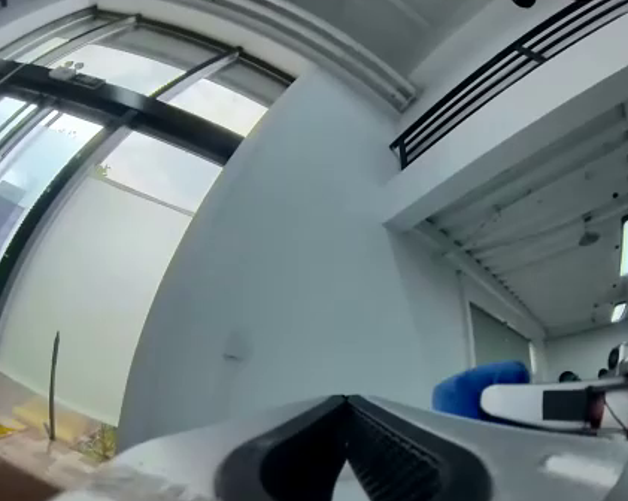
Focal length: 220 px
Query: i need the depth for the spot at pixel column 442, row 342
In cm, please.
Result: 141.7 centimetres
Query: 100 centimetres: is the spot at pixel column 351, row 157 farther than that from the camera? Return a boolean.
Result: True
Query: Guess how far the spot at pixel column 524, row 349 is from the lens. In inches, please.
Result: 103.3 inches
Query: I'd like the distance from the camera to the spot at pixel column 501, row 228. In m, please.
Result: 1.633 metres
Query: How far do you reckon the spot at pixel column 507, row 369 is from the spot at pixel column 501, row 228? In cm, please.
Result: 214.8 centimetres
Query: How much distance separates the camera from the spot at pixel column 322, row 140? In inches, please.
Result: 68.9 inches
